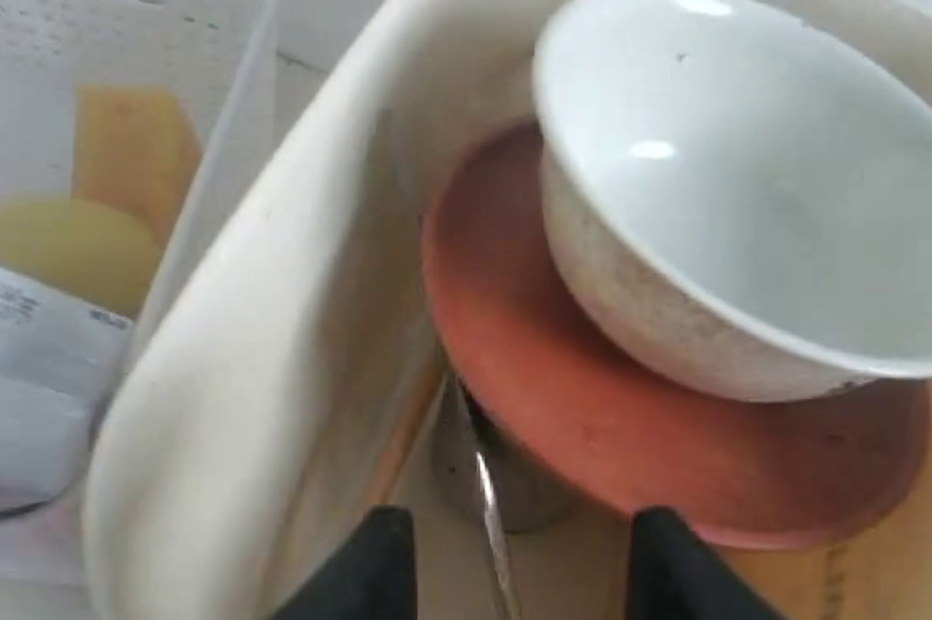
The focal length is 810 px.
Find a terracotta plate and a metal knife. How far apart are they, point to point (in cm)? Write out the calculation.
Terracotta plate: at (654, 422), depth ≈ 18.3 cm
Metal knife: at (497, 589), depth ≈ 27.2 cm
Difference in the image plane ≈ 7.5 cm
Depth difference = 27.2 - 18.3 = 8.9 cm
Distance = √(difference in the image plane² + depth difference²) = √(7.5² + 8.9²) = 11.6 cm
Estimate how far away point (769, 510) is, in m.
0.174
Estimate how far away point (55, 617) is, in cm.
25.1
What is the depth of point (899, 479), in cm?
19.5
